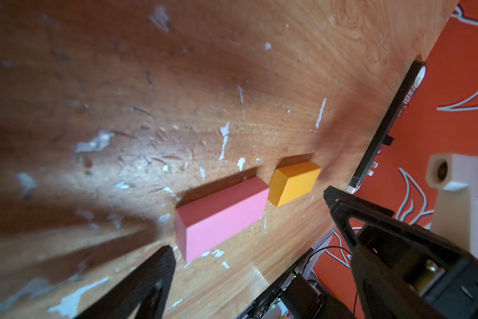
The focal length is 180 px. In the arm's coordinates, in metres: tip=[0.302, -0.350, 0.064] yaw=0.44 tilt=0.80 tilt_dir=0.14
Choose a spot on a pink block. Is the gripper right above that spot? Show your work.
Pink block: pixel (221, 217)
Going straight down, the gripper lands at: (231, 220)
Gap right in the image ≈ -0.004 m
Gap up in the image ≈ 0.008 m
Image right, in the arm's axes = (cos(yaw), sin(yaw)) = (cos(0.44), sin(0.44)) = (0.905, 0.426)
Image up, in the arm's axes = (-sin(yaw), cos(yaw)) = (-0.426, 0.905)
Move = gap right × image right + gap up × image up = -0.004 × (0.905, 0.426) + 0.008 × (-0.426, 0.905) = (-0.007, 0.006) m
Target = tip + move = (0.302, -0.350) + (-0.007, 0.006) = (0.295, -0.344) m
Length of the move = √((-0.007)² + 0.006²) = 0.009 m
Lined up (within 0.02 m)? 0.009 < 0.02, so yes
